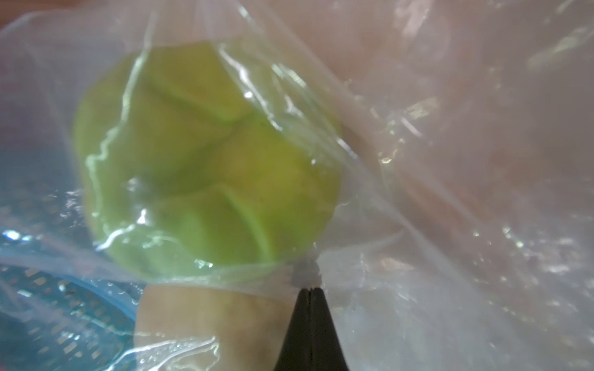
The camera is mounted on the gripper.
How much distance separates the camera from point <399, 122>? The estimated depth of point <399, 122> from the camera is 7.6 centimeters.
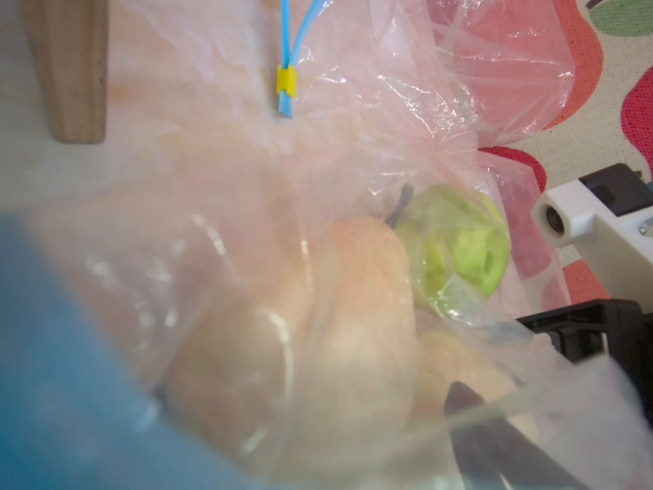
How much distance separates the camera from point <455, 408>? The estimated depth of point <455, 408> from the camera is 10.0 centimeters.
